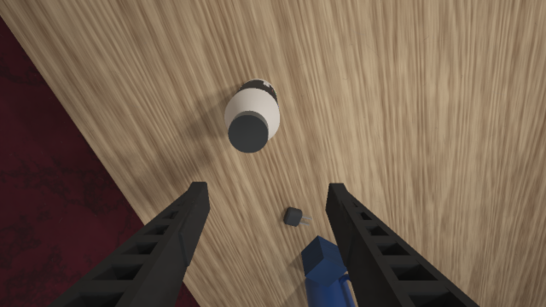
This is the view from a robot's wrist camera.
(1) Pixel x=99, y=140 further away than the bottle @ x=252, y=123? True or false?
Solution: true
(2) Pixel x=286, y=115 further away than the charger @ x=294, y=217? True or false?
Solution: false
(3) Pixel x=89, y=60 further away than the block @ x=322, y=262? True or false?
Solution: false
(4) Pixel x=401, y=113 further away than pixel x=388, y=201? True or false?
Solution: false
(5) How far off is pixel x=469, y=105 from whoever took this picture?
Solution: roughly 30.4 cm
